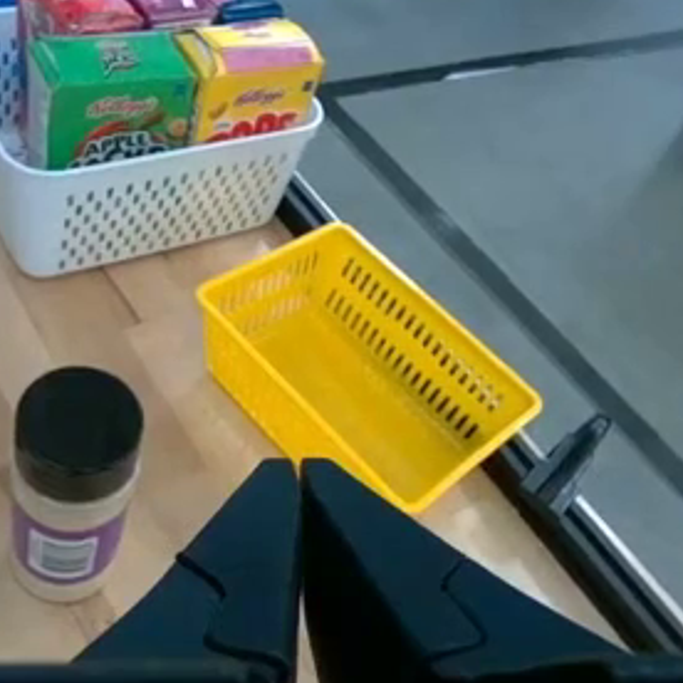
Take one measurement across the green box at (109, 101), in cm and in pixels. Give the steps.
Actual size: about 5.8 cm
Edges: (106, 36), (113, 160)
Size in pixels = sqrt((113 - 106)^2 + (160 - 36)^2) = 124 px
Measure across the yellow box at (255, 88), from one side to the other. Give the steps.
Actual size: about 5.6 cm
Edges: (245, 23), (263, 133)
Size in pixels = sqrt((263 - 245)^2 + (133 - 23)^2) = 111 px
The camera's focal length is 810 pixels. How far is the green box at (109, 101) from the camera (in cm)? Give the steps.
Distance = focal length * actual size / size in pixels = 810 * 5.8 / 124 = 37.9 cm
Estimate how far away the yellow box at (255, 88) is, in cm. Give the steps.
Distance = focal length * actual size / size in pixels = 810 * 5.6 / 111 = 40.9 cm
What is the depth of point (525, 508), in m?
0.423
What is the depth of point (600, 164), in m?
2.271
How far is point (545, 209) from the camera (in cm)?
209.1
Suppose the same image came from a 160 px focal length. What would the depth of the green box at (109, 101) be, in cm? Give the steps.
Distance = focal length * actual size / size in pixels = 160 * 5.8 / 124 = 7.5 cm
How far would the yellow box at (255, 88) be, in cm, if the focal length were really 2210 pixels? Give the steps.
Distance = focal length * actual size / size in pixels = 2210 * 5.6 / 111 = 111.5 cm
